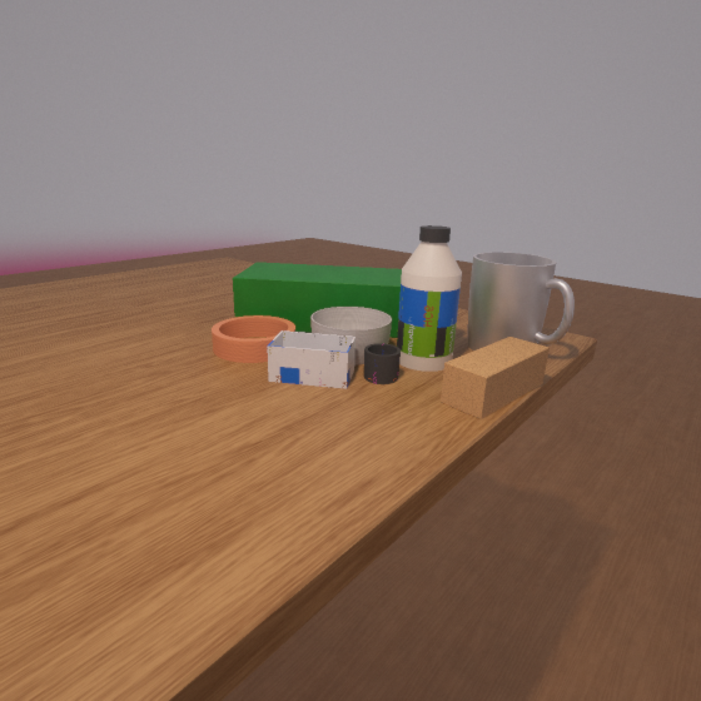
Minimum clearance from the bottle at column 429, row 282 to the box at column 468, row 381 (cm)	4 cm
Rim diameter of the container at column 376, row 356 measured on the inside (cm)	3 cm
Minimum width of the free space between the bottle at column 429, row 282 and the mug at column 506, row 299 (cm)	4 cm
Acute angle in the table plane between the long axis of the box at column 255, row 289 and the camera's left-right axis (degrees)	6°
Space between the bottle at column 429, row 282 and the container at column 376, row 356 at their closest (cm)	2 cm
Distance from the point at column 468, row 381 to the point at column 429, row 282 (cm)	11 cm
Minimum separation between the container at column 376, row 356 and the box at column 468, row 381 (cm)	6 cm
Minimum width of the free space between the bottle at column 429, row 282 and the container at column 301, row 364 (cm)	5 cm
